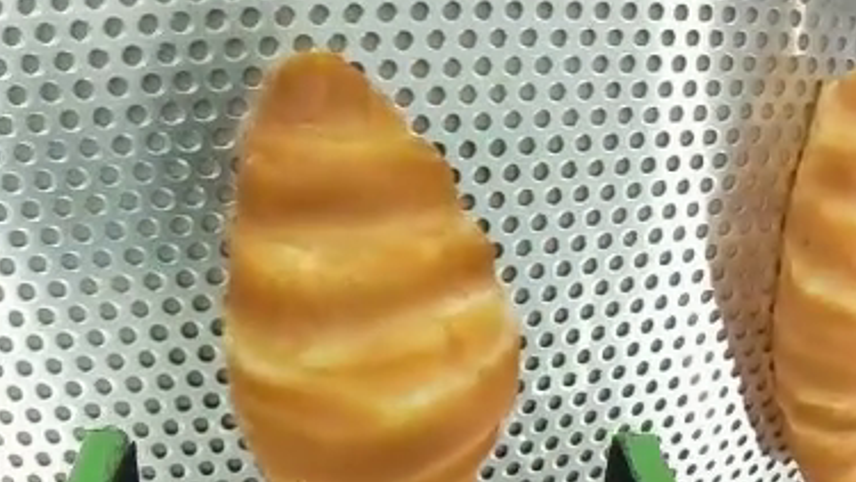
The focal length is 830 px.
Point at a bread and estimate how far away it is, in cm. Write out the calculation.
Position in the image: (370, 323)
Edges: (226, 322), (516, 337)
Size in the image = sqrt((516 - 226)^2 + (337 - 322)^2) = 290 px
True size ≈ 6.4 cm
Distance = focal length * true size / size in the image = 830 * 6.4 / 290 = 18.3 cm
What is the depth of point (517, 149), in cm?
20.9
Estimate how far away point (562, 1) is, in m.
0.20
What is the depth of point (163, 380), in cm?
20.9
